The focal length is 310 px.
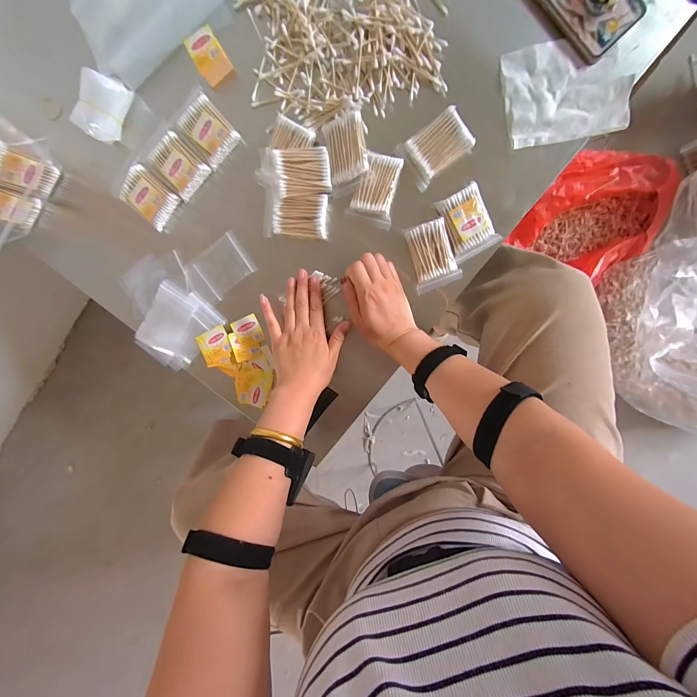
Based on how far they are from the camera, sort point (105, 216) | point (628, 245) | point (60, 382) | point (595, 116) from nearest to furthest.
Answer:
point (595, 116), point (105, 216), point (628, 245), point (60, 382)

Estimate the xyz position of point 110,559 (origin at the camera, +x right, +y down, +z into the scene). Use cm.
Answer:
(-91.9, 81.6, 120.1)

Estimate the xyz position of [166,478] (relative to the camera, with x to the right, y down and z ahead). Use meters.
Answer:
(-0.609, 0.436, 1.044)

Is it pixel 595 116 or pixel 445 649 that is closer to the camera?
pixel 445 649

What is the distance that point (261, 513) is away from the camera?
0.314 m

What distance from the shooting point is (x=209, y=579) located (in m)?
0.260

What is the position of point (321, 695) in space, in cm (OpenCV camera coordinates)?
(-1.5, 19.8, 17.7)

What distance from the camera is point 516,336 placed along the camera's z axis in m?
0.391

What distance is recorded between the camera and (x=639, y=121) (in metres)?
0.876

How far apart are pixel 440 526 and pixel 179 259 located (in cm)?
49.7

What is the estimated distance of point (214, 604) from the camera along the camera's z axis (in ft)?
0.795

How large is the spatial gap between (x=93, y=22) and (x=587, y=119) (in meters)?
0.648

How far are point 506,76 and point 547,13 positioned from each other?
0.247ft

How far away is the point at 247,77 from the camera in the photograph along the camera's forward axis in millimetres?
428

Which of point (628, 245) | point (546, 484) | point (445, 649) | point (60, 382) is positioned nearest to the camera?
point (445, 649)

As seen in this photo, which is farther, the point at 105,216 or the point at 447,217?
the point at 105,216

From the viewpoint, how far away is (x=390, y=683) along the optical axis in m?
0.167

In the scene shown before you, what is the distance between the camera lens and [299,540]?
1.570ft

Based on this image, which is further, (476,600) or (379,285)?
(379,285)

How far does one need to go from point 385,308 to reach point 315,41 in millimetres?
347

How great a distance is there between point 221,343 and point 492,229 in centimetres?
42.1

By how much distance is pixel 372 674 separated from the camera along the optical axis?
175 mm

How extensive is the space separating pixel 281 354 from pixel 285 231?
0.174 meters
